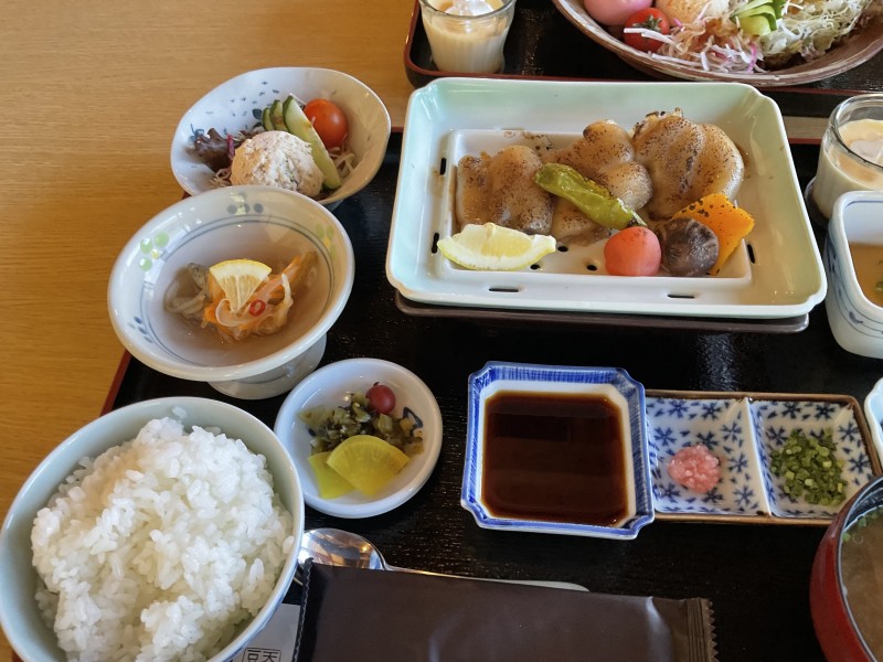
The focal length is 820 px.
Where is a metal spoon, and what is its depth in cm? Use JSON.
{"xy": [368, 555], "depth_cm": 37.3}
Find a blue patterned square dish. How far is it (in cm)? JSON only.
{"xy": [568, 474], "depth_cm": 39.7}
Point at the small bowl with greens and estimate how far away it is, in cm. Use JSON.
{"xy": [284, 135], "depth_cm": 48.5}
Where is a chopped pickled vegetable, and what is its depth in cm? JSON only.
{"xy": [360, 424], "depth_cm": 40.7}
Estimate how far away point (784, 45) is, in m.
0.57
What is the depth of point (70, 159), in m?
0.56
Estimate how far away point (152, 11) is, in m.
0.67
